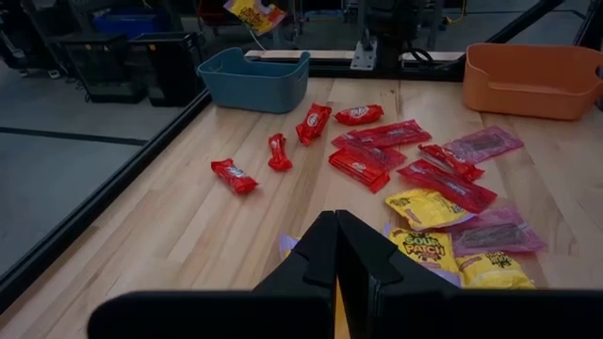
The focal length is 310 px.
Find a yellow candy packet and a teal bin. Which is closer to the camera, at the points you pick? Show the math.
Yellow candy packet: pixel (260, 17), depth ≈ 49.3 cm
Teal bin: pixel (260, 86), depth ≈ 54.7 cm
Compare the depths: 49.3 < 54.7
Answer: yellow candy packet
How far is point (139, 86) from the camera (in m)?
2.598
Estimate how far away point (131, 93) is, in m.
2.552
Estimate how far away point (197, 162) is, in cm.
48.4
